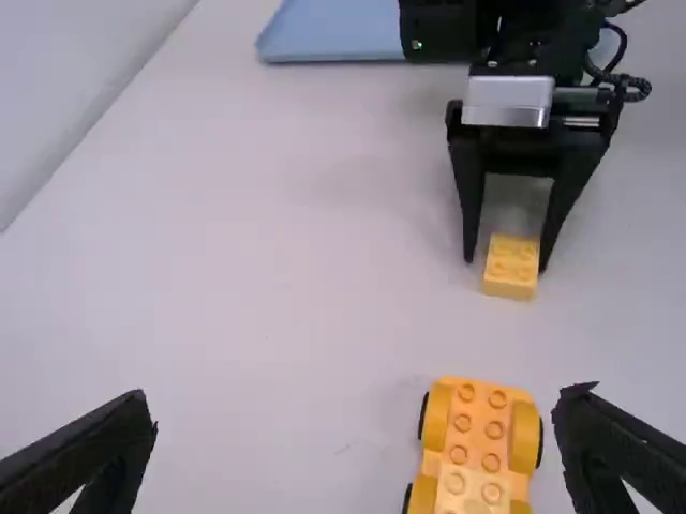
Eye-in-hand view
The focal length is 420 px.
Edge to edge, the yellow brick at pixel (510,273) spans 3.1 cm.
